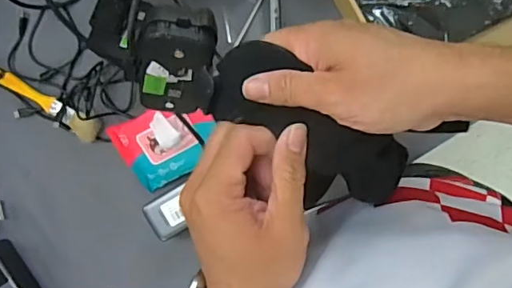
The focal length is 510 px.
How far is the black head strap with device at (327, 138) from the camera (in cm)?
35.9
